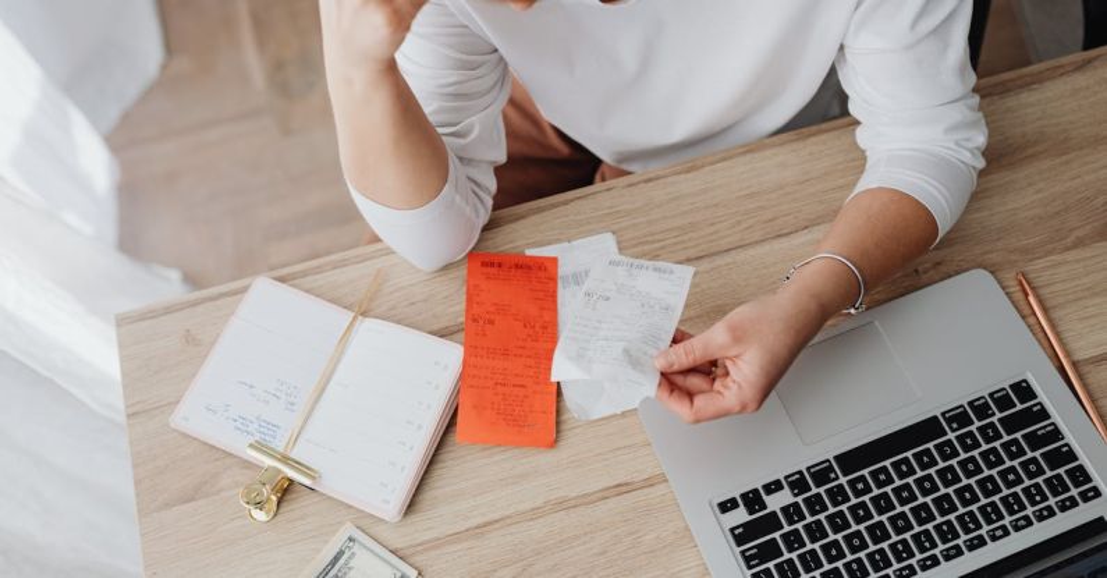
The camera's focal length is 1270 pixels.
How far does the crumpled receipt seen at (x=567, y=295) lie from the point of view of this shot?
106.0 centimetres or so.

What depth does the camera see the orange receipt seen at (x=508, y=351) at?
It's roughly 103.8 centimetres from the lens.

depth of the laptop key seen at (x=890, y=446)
Depth: 99.0 centimetres.

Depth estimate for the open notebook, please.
The depth is 102.3 centimetres.

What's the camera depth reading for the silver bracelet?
Depth: 100.9 centimetres.

